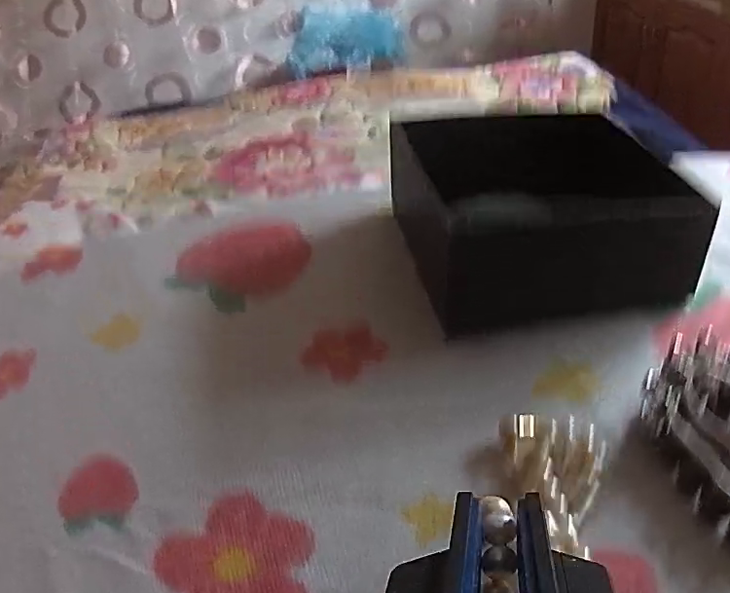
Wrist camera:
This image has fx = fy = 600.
Operator: Which of these is closer to the viewer: point 704,553 or point 214,326?
Robot: Point 704,553.
Operator: Give me the depth of point 427,91. (Unit: millimetres)
Robot: 1340 mm.
Operator: Point 725,24 is how far from the camera? (Unit: millimetres)
Robot: 1420 mm.
Operator: Work out how far point 516,341 is from the camera's viewpoint. (Unit: millimetres)
Robot: 252 mm.
Operator: Ranking point 424,464 and point 715,569 by distance from the camera, which comes out farther?
Robot: Point 424,464.
Operator: Measure the straight-line distance from point 516,341 to point 704,553. (Unit: millimetres)
Robot: 121 mm.
